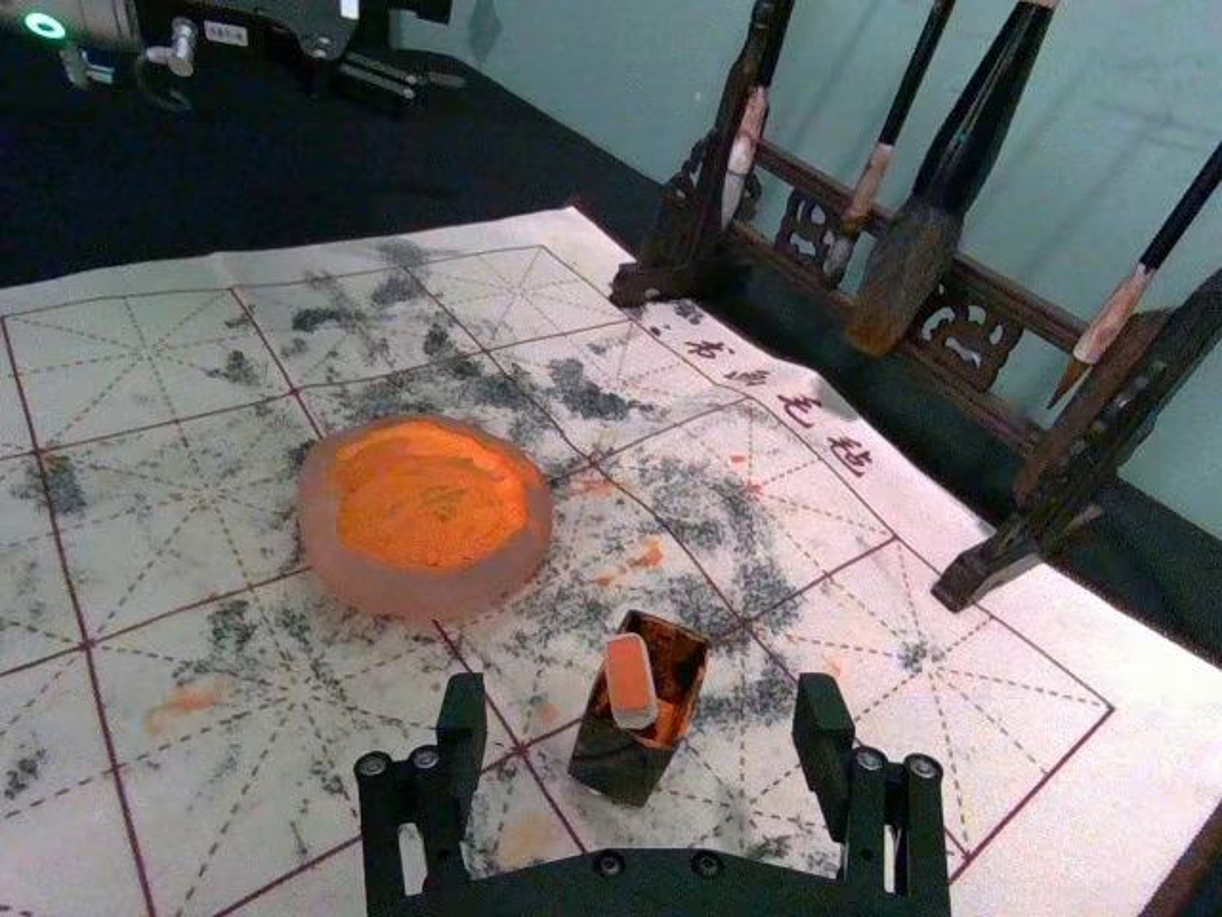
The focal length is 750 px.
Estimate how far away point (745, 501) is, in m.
0.328
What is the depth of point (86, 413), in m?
0.307
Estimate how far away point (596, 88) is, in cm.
65.9
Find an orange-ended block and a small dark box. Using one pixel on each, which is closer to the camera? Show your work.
Orange-ended block: at (629, 679), depth ≈ 18.0 cm
Small dark box: at (621, 759), depth ≈ 20.5 cm
Compare the depths: 18.0 < 20.5
Closer to the camera: orange-ended block
